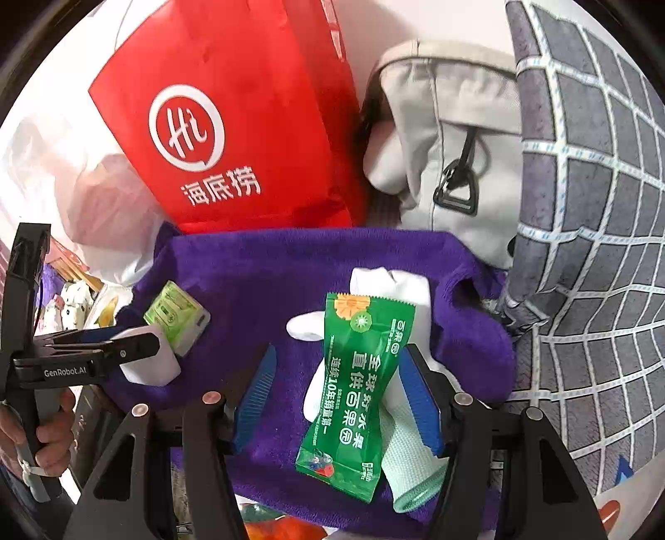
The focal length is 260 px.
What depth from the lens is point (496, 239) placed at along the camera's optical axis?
160mm

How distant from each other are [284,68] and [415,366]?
0.581 feet

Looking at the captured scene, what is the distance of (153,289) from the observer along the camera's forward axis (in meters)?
0.247

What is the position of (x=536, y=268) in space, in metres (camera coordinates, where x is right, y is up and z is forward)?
(0.104, 0.007, 0.105)

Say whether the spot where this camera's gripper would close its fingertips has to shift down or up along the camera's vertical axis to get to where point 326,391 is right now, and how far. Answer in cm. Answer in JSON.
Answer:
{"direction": "down", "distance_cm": 2.7}

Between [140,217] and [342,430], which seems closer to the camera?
[342,430]

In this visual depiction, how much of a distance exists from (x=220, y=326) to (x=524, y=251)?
0.242 meters

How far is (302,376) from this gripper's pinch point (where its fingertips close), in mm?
61

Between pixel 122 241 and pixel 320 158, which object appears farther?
pixel 122 241

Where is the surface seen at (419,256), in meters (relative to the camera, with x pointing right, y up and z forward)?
(0.061, 0.020, 0.183)

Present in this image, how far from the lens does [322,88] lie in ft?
0.450

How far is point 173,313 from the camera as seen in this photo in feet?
0.683

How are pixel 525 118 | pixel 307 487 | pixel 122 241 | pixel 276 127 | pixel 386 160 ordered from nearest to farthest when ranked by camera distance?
1. pixel 525 118
2. pixel 307 487
3. pixel 276 127
4. pixel 386 160
5. pixel 122 241

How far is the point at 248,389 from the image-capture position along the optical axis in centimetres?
7.7

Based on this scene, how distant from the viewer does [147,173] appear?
0.655ft

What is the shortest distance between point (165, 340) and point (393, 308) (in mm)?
183

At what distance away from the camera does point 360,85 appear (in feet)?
0.657

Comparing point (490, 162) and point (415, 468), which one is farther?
point (490, 162)

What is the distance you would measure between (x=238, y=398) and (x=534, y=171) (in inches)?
5.98

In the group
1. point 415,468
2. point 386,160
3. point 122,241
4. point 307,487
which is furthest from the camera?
point 122,241

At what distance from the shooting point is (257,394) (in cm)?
8.3

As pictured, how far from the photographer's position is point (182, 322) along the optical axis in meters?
0.203

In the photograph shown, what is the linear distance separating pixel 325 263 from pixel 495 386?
6.47 inches

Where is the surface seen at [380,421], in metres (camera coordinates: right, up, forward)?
(0.024, -0.079, 0.129)

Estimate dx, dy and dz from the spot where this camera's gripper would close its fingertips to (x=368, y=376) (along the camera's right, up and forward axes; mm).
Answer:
(16, -15, 5)

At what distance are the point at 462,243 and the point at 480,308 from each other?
0.055 m

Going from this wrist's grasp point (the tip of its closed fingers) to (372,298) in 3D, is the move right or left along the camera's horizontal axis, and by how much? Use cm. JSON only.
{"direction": "right", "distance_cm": 1.9}
